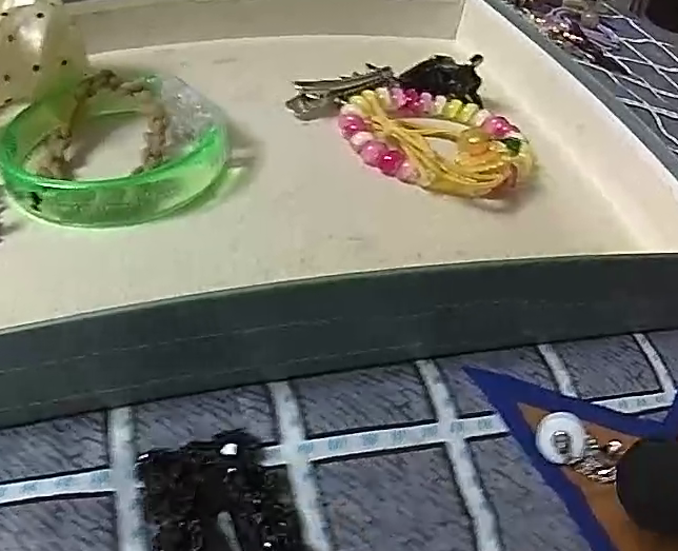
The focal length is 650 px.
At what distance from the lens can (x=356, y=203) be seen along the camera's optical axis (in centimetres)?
21.0

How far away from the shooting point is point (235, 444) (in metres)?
0.141

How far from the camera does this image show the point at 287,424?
0.486ft

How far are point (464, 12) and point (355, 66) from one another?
0.276 ft

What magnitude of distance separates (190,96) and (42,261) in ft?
0.262

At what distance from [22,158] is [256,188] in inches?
3.06

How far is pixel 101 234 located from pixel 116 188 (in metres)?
0.015

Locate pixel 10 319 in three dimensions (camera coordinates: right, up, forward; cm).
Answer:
(-8.7, -0.8, 15.8)

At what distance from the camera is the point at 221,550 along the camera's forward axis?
0.121 meters

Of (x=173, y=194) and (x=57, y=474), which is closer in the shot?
(x=57, y=474)

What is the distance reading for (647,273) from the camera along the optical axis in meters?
0.169

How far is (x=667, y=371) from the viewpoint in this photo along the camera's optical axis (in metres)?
0.185

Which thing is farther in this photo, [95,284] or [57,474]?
[95,284]

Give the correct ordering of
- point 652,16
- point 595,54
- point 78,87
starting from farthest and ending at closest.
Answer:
1. point 652,16
2. point 595,54
3. point 78,87

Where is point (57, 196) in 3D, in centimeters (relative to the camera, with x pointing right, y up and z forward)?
(-8.0, 2.7, 17.9)

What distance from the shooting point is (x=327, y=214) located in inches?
8.01

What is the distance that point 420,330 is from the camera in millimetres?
159

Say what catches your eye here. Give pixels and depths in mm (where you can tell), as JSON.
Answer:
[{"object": "beaded bracelet", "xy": [443, 141]}, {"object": "green bangle", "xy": [117, 168]}, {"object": "tray", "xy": [212, 368], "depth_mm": 145}]
